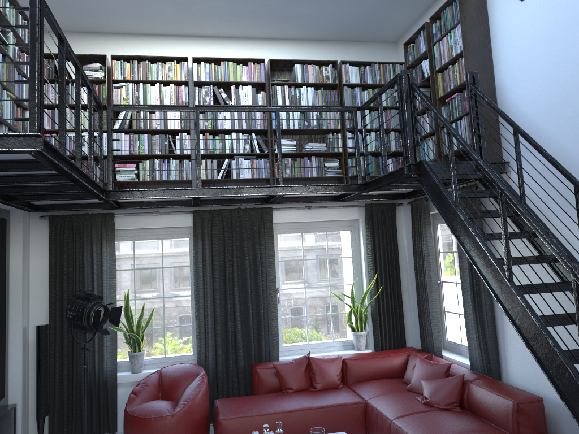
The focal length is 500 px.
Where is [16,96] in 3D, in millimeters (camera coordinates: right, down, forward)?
(-2334, -859, 4278)

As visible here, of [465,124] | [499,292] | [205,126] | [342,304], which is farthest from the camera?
[342,304]

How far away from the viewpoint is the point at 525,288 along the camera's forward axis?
10.3 feet

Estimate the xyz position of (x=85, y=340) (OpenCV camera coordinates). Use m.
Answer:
(-2.20, 1.55, 5.40)

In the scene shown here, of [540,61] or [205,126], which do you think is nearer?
[540,61]

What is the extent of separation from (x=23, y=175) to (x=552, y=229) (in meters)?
4.03

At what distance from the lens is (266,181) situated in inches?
238

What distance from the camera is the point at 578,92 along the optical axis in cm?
362

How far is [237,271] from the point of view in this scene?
19.1 feet

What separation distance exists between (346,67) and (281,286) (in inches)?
111

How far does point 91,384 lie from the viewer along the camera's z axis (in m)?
5.32

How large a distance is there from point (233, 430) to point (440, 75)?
3950mm

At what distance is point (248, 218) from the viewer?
232 inches

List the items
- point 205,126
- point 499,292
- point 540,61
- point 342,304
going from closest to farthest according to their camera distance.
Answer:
point 499,292 → point 540,61 → point 205,126 → point 342,304

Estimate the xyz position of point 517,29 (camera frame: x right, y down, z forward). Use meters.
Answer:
(1.93, -1.42, 4.26)

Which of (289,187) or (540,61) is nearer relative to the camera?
(540,61)

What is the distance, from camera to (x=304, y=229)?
623cm

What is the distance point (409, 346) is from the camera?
6.19m

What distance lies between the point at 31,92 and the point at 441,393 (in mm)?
4042

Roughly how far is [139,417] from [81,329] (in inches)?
39.3

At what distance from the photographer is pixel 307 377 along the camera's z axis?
5.33 meters

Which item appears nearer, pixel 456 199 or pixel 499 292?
pixel 499 292

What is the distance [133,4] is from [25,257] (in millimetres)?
2926
